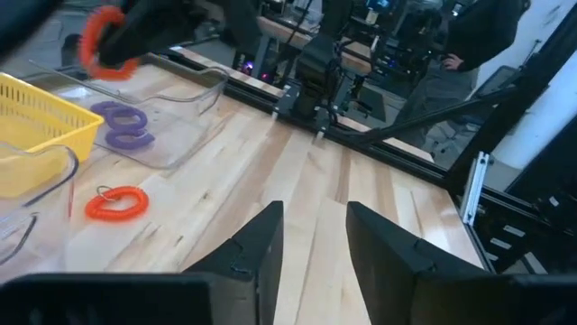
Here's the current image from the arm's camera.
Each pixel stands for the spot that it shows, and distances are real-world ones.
The distance of the point at (281, 177) from the point at (29, 250) is about 0.306 metres.
Along the camera's viewing axis, the point at (163, 239) is 0.296 metres out.
The point at (269, 123) appears at a camera distance of 0.608 metres.
A straight line from the point at (163, 239) to the point at (367, 216) would be 0.263 metres long.
The point at (281, 177) lies at roughly 0.463 metres from the camera.
The depth of the point at (367, 216) is 0.091 metres.
